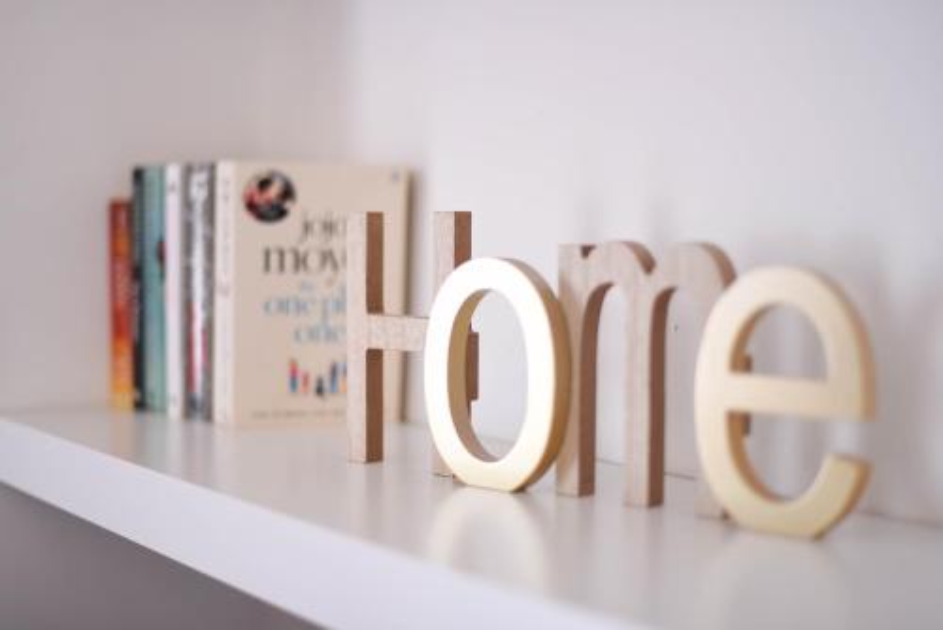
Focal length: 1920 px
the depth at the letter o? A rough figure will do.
1.2 metres

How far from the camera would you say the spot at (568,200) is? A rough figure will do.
1.3 metres

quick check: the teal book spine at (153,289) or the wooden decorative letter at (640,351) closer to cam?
the wooden decorative letter

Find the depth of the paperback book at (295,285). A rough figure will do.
1.5 metres

